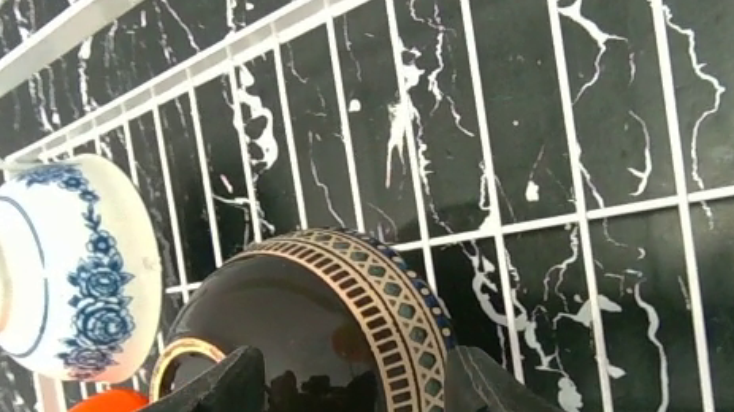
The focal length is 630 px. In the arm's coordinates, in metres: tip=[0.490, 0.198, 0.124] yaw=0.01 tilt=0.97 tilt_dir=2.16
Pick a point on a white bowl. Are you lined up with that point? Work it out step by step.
White bowl: at (57, 270)
Where the gripper would land if it went straight down: (534, 309)
Error right in the picture: about -0.178 m
Error up in the picture: about 0.010 m
Picture right, in the arm's axes = (cos(yaw), sin(yaw)) = (cos(0.01), sin(0.01)) = (1.000, 0.010)
Picture up, in the arm's axes = (-sin(yaw), cos(yaw)) = (-0.010, 1.000)
Move = error right * picture right + error up * picture up = -0.178 * (1.000, 0.010) + 0.010 * (-0.010, 1.000) = (-0.178, 0.008) m
Goal = tip + move = (0.490, 0.198) + (-0.178, 0.008) = (0.312, 0.206) m
Distance to move = sqrt((-0.178)^2 + 0.008^2) = 0.178 m
Lined up (within 0.02 m)? 0.178 >= 0.02, so no
